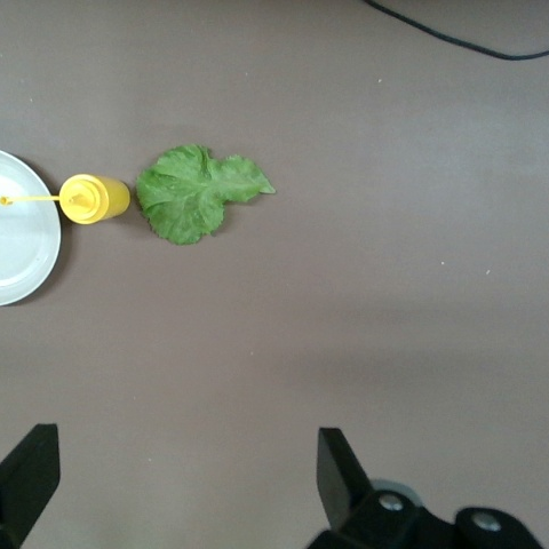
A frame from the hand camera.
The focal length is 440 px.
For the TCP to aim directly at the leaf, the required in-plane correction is 0.031 metres left and 0.119 metres up.
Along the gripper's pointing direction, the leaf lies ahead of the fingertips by 0.405 metres.
